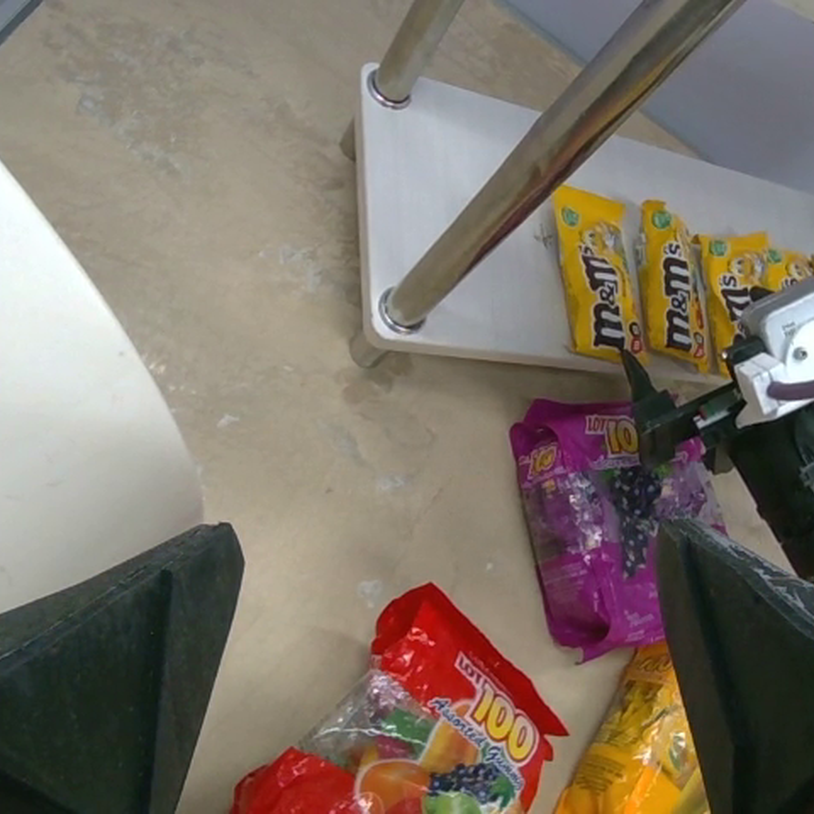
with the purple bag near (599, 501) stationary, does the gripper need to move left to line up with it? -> no
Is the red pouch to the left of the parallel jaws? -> yes
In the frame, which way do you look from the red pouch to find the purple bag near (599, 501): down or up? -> up
